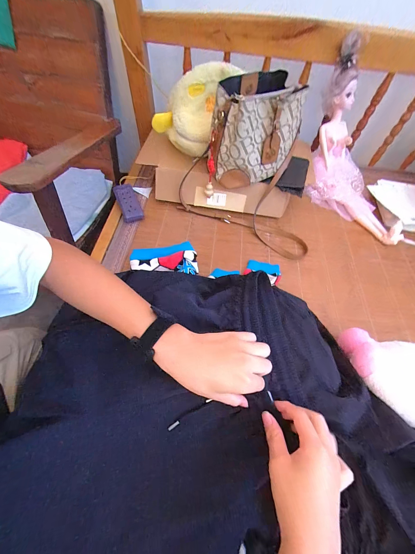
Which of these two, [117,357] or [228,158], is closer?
[117,357]

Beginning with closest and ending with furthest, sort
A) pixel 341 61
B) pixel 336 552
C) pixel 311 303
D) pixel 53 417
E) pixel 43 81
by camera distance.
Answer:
pixel 336 552 → pixel 53 417 → pixel 311 303 → pixel 341 61 → pixel 43 81

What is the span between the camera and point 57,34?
647 millimetres

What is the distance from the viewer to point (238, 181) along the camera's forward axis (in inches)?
22.95

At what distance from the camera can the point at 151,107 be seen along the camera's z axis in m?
0.824

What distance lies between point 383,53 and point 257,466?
0.963m

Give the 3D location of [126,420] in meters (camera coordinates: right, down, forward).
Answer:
(-0.122, 0.214, 0.344)

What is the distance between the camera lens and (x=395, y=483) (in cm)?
27.9

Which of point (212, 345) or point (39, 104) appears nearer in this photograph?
point (212, 345)

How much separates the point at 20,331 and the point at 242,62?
100.5cm

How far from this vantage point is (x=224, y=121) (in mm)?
494

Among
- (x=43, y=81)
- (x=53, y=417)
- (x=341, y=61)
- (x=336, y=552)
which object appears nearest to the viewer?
(x=336, y=552)

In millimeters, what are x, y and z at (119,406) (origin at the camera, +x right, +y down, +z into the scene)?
(-133, 195, 347)

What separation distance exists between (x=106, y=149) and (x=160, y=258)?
501 mm

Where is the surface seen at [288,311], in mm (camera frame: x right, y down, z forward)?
(126, 54, 359)

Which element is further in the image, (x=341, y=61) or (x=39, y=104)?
(x=39, y=104)

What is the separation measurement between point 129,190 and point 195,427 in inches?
23.38

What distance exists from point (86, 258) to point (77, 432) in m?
0.251

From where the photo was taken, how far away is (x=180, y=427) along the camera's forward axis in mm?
343

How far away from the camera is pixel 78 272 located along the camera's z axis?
30.7 cm

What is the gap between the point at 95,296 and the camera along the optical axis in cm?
29.9

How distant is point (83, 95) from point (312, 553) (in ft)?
3.486

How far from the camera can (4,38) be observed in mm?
626
